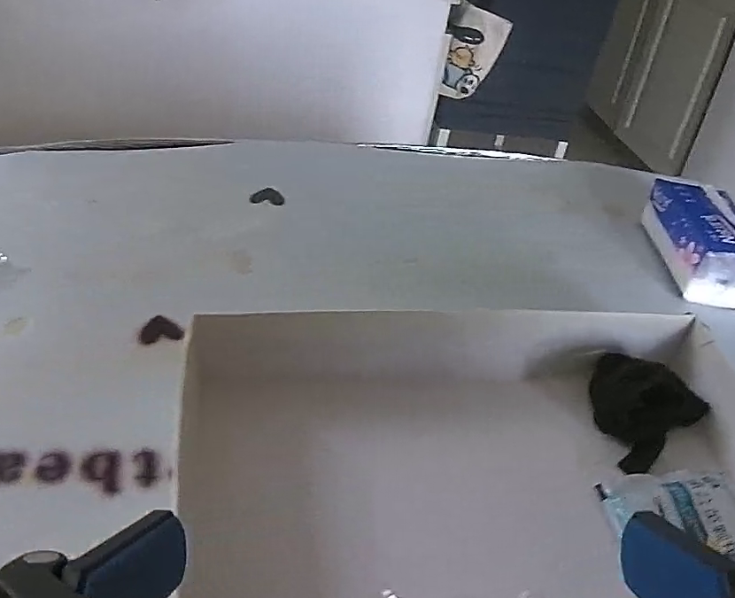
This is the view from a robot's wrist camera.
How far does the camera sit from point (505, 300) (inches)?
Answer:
Approximately 18.4 in.
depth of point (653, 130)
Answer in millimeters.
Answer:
Approximately 2281 mm.
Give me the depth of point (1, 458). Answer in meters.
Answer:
Approximately 0.306 m.
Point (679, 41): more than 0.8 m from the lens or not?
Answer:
Yes.
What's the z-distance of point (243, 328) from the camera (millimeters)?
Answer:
Approximately 344 mm.
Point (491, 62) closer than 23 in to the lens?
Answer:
No.
